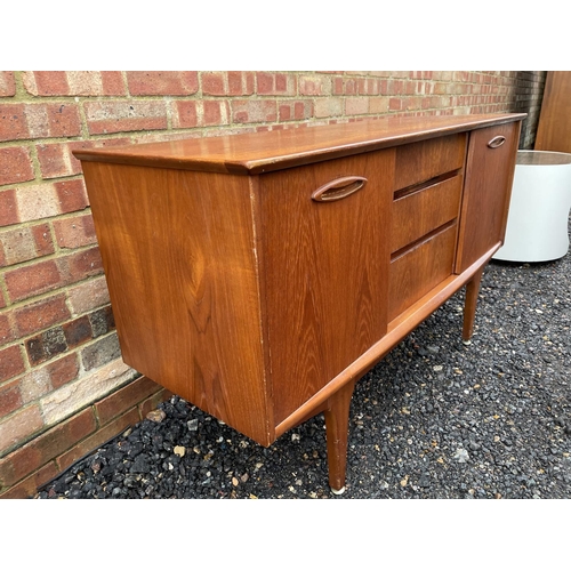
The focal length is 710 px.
### Tell me the distance from the viewpoint to the tapered wooden leg at pixel column 338, row 436.
1.71 m

### Depth to the point at column 516, row 466, please.
1.88 m

### Using depth, how far is the tapered wooden leg at pixel column 338, row 436 from the point at column 516, row 466?
0.52 m

### What's the distance to the point at column 359, row 276 from the camera position?
1.58 m

